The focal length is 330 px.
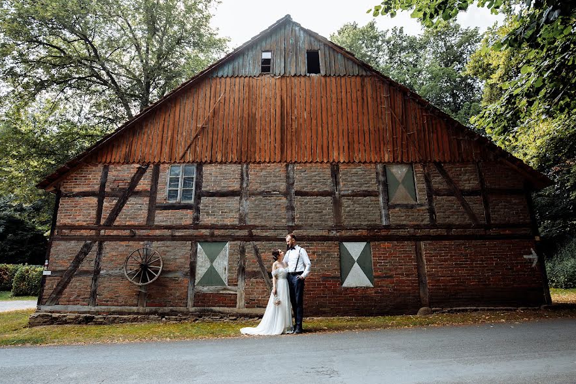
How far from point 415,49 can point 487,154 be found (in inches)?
699

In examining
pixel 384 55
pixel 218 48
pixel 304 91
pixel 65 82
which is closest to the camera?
pixel 304 91

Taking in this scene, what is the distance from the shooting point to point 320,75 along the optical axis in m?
10.2

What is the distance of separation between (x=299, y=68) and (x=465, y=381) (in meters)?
9.09

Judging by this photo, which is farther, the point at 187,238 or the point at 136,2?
the point at 136,2

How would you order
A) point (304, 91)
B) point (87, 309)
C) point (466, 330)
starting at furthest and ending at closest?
point (304, 91)
point (87, 309)
point (466, 330)

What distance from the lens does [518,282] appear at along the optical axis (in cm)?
851

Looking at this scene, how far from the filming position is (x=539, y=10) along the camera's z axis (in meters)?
6.24

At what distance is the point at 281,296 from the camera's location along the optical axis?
6.49 meters

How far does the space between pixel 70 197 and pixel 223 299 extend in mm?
5117

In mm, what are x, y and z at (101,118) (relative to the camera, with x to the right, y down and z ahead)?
(-8352, -3272, 14807)

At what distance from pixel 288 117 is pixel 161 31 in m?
9.07

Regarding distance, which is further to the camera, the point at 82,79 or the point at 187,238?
the point at 82,79

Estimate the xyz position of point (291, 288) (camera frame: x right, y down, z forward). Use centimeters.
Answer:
(8, 192, 665)

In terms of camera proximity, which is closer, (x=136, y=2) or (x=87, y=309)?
(x=87, y=309)

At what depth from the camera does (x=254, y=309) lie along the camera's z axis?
27.1 ft

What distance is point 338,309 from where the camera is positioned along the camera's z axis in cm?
827

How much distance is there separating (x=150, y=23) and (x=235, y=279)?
1204cm

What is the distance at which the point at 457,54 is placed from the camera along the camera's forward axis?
906 inches

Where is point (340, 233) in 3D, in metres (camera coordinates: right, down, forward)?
(1.37, 1.08, 8.66)

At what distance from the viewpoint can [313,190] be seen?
902cm

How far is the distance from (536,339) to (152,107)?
1003 cm

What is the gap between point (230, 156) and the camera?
931 centimetres
